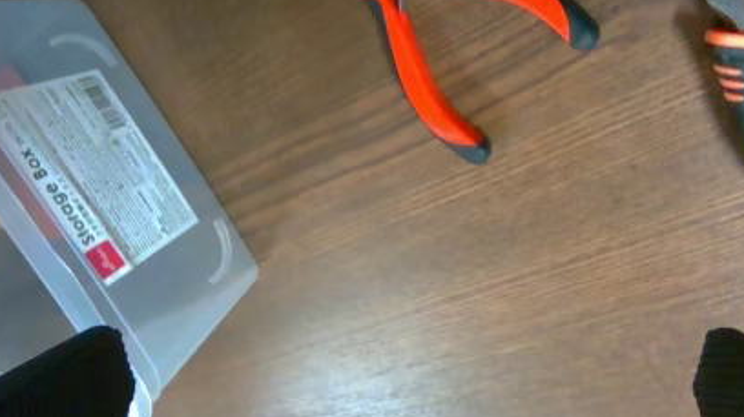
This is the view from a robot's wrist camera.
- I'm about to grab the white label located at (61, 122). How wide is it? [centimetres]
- 8.0 cm.
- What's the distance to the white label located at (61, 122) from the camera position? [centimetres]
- 23.5 cm.
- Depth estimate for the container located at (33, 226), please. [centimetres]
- 20.5 cm.
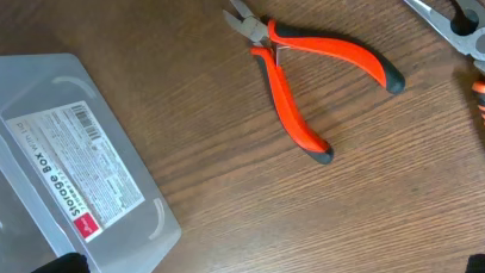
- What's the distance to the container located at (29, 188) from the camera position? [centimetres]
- 20.8 cm.
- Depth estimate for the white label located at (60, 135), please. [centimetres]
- 24.1 cm.
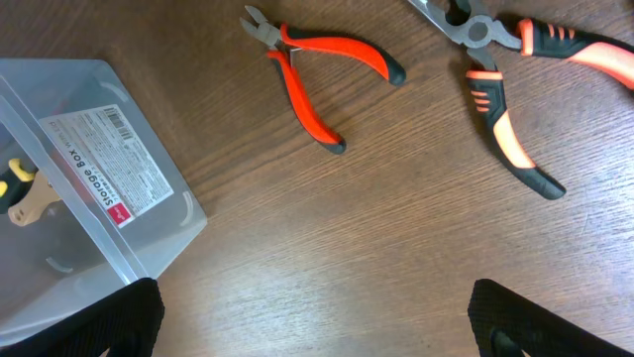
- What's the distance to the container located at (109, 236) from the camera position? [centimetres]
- 19.9 cm.
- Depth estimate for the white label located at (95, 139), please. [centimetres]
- 22.0 cm.
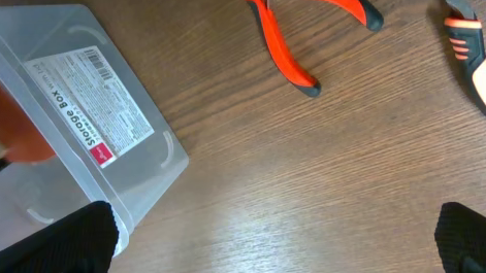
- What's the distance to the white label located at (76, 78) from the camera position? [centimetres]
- 23.3 cm.
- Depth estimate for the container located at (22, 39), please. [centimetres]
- 21.1 cm.
